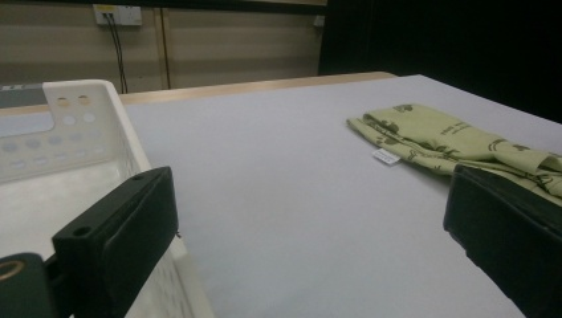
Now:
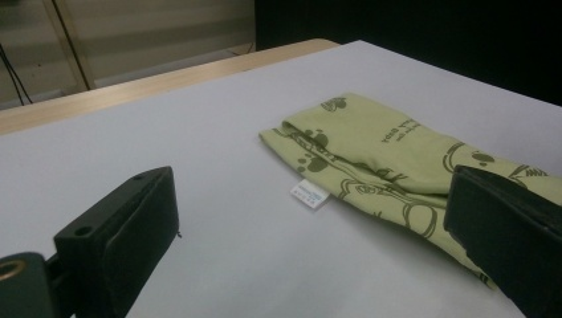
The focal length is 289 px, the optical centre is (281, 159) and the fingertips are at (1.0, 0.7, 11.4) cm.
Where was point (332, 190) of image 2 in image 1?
[403, 154]
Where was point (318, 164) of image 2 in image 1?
[391, 141]
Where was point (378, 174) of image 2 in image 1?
[437, 150]
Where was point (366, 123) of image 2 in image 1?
[428, 122]
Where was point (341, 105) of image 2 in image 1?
[408, 109]
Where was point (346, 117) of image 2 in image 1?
[412, 116]
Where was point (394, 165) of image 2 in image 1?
[449, 145]
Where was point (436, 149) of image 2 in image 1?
[483, 140]
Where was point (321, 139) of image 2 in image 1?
[393, 127]
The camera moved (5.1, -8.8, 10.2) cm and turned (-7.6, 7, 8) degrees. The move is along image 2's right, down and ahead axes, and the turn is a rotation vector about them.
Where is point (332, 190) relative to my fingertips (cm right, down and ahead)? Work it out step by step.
Same point in image 1: (403, 154)
Lens distortion: small
With the camera's turn undone = (403, 154) rotated by (7.6, -7, -8) degrees = (360, 102)
Shift in y = 102 - 190 = -88 px
Pixels from centre = 102 - 159 = -57 px
Depth = (focal length * move down - pixels from centre * move ahead) / shift = (289 * (-8.8) - (-57) * 10.2) / (-88) = (-2543.2 - (-581.4)) / (-88) = -1961.8 / (-88) = 22.3 cm
Right of the camera = (x - centre x) * depth / focal length = (332 - 281) * 22.3 / 289 = 3.9 cm
Down from the camera = (y - centre y) * depth / focal length = (190 - 159) * 22.3 / 289 = 2.4 cm
From the fingertips = (right, down, depth) - fingertips = (3.9, 2.4, 22.3) - (1.0, 0.7, 11.4) = (2.9, 1.7, 10.9) cm
Between the fingers? no
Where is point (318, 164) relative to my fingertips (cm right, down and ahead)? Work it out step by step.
Same point in image 1: (391, 141)
Lens distortion: small
With the camera's turn undone = (391, 141) rotated by (7.6, -7, -8) degrees = (348, 91)
Shift in y = 91 - 164 = -73 px
Pixels from centre = 91 - 159 = -68 px
Depth = (focal length * move down - pixels from centre * move ahead) / shift = (289 * (-8.8) - (-68) * 10.2) / (-73) = (-2543.2 - (-693.6)) / (-73) = -1849.6 / (-73) = 25.3 cm
Right of the camera = (x - centre x) * depth / focal length = (318 - 281) * 25.3 / 289 = 3.2 cm
Down from the camera = (y - centre y) * depth / focal length = (164 - 159) * 25.3 / 289 = 0.4 cm
From the fingertips = (right, down, depth) - fingertips = (3.2, 0.4, 25.3) - (1.0, 0.7, 11.4) = (2.2, -0.3, 13.9) cm
Between the fingers? no
